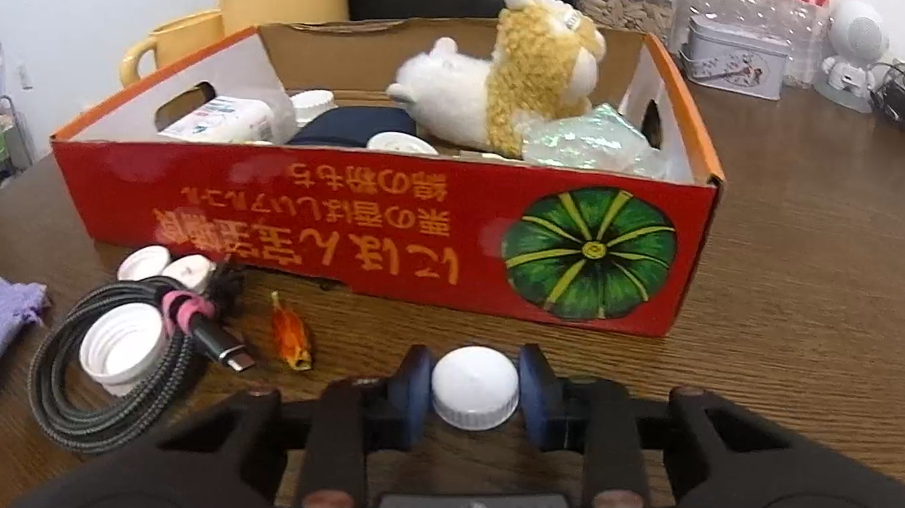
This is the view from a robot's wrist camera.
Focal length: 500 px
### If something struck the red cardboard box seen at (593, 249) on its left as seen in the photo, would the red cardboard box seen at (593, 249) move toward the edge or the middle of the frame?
the edge

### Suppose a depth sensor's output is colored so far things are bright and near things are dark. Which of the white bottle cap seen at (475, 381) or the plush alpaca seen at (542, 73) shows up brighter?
the plush alpaca

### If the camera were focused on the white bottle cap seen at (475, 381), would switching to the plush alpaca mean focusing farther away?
yes

